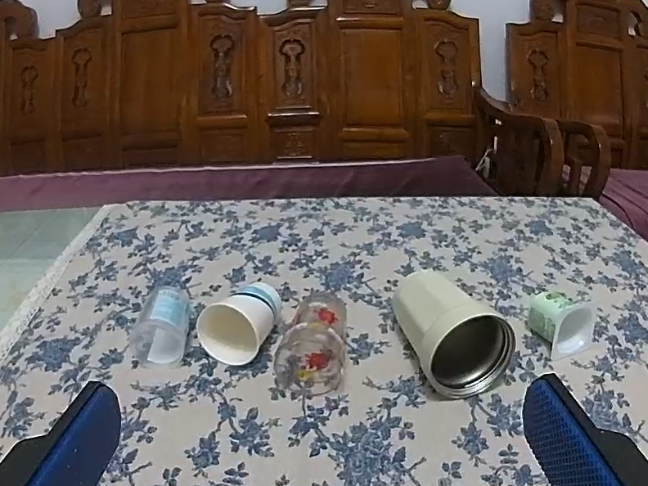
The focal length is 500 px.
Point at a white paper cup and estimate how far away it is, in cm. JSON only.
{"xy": [235, 326], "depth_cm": 49.8}
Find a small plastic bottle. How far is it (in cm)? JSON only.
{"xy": [158, 340], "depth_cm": 48.5}
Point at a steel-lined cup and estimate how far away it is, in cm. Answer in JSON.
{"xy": [426, 314], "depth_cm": 47.0}
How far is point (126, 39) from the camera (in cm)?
146.3
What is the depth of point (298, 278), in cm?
67.0
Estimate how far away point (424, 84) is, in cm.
151.3
